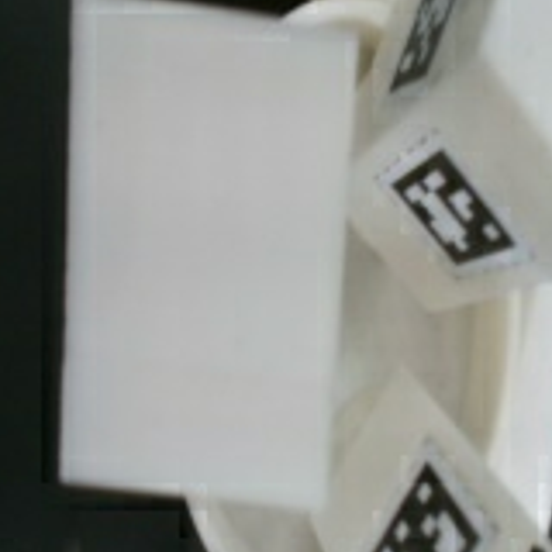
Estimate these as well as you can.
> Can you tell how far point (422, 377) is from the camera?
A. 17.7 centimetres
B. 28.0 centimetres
A. 17.7 centimetres
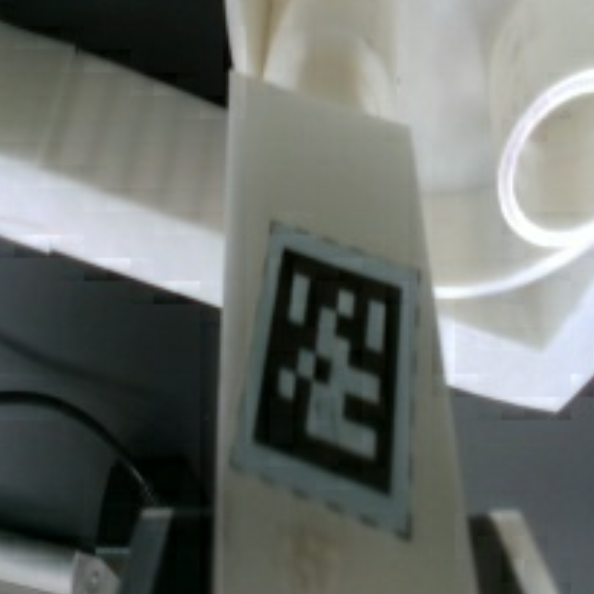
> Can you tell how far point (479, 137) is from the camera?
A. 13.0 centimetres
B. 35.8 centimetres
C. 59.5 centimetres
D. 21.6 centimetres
A. 13.0 centimetres
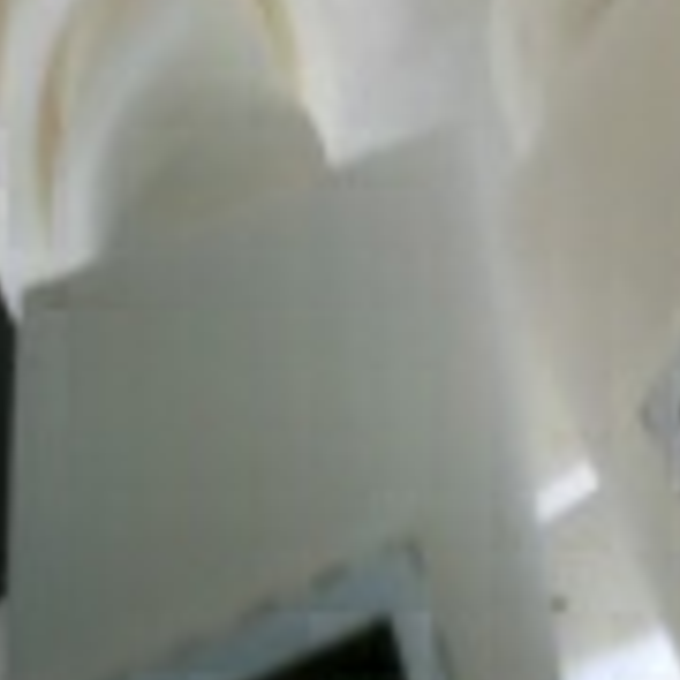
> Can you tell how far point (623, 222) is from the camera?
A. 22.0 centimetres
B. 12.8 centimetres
B. 12.8 centimetres
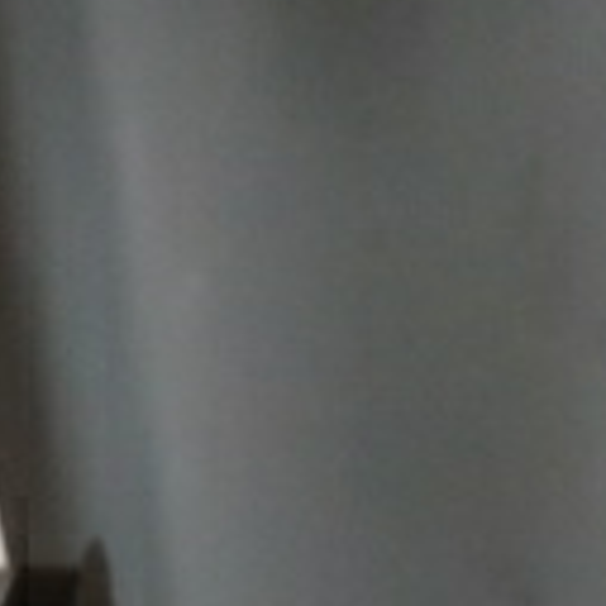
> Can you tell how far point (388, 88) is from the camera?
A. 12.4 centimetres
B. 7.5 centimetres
A. 12.4 centimetres
